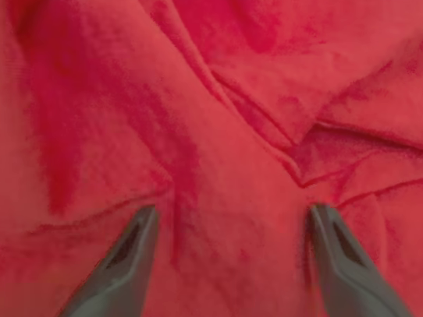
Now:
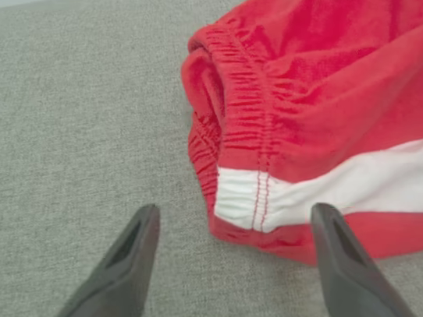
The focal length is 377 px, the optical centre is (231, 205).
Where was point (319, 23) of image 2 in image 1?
out of view
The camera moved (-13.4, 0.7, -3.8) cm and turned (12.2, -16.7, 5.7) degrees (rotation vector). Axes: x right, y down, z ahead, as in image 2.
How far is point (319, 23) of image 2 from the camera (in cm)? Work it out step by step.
In image 1: out of view, so can't triangulate
Depth: about 16.0 cm
